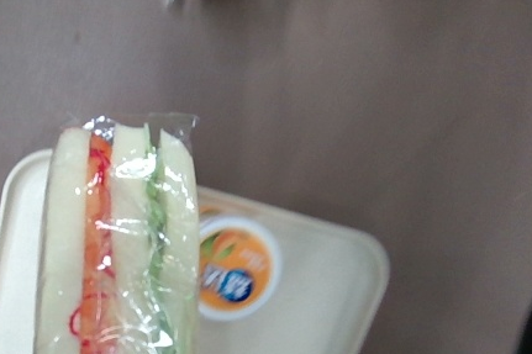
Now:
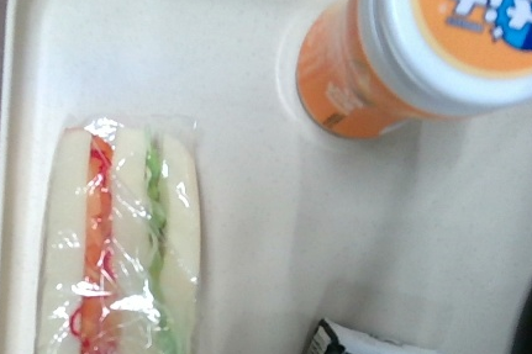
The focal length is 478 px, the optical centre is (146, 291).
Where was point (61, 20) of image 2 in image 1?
[33, 190]
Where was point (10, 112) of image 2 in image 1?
out of view
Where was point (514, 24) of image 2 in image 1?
[226, 291]
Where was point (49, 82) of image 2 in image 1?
[23, 224]
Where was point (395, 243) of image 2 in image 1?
[213, 336]
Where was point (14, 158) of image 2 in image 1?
out of view
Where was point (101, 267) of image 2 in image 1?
moved
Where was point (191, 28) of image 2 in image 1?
hidden
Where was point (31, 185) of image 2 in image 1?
[5, 280]
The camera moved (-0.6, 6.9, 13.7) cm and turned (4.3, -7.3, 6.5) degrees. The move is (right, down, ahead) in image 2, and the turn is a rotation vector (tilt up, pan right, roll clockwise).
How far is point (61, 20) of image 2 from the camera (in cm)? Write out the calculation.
In image 1: (33, 190)
Lens distortion: small
With the camera's turn undone = (33, 190) rotated by (-4.3, 7.3, -6.5) degrees = (88, 238)
Shift in y = 238 - 20 = 218 px
Pixels from centre = 238 - 291 = -53 px
Depth = (focal length * move down - pixels from centre * move ahead) / shift = (478 * 6.9 - (-53) * 13.7) / 218 = (3298.2 - (-726.1)) / 218 = 4024.3 / 218 = 18.5 cm
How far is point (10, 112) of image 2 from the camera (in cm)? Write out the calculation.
In image 1: out of view, so can't triangulate
Estimated depth: about 18.6 cm
